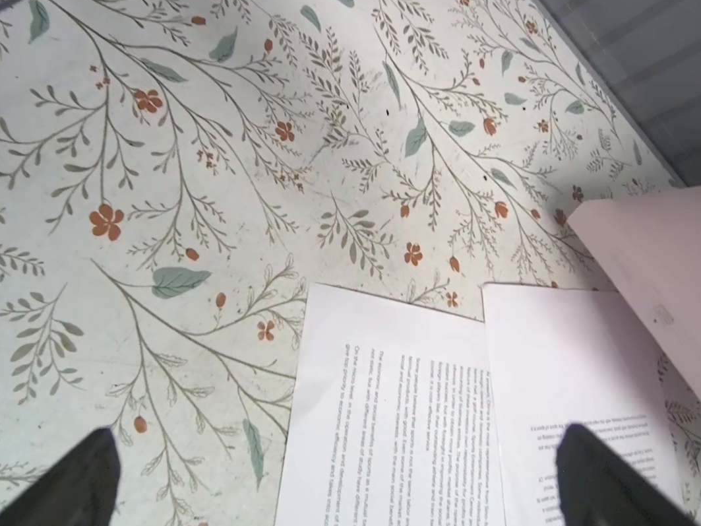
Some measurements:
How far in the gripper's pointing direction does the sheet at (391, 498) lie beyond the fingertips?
10.9 cm
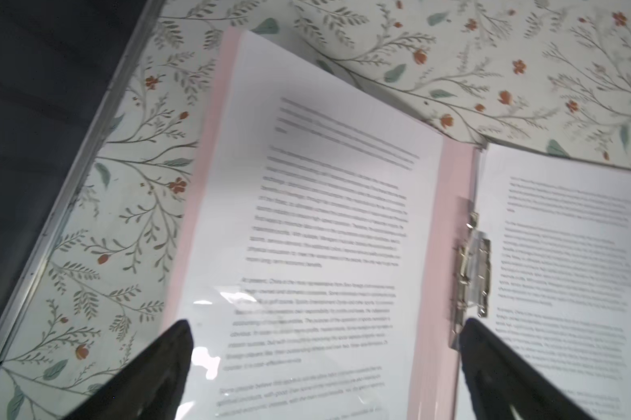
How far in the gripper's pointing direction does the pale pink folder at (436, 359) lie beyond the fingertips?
10.5 cm
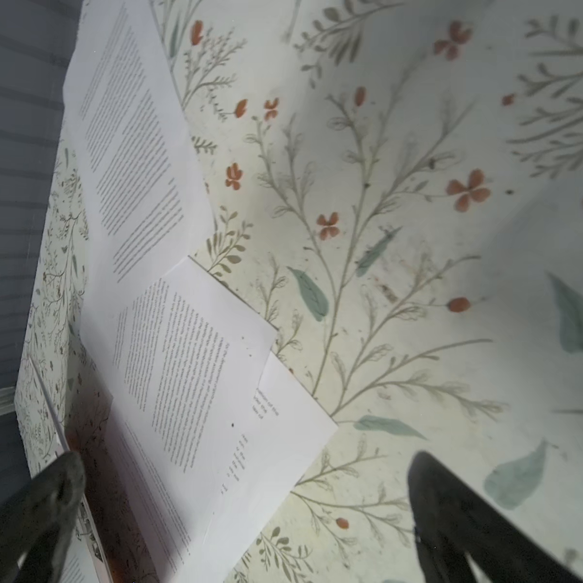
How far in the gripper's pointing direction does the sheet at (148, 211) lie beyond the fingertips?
23.6 cm
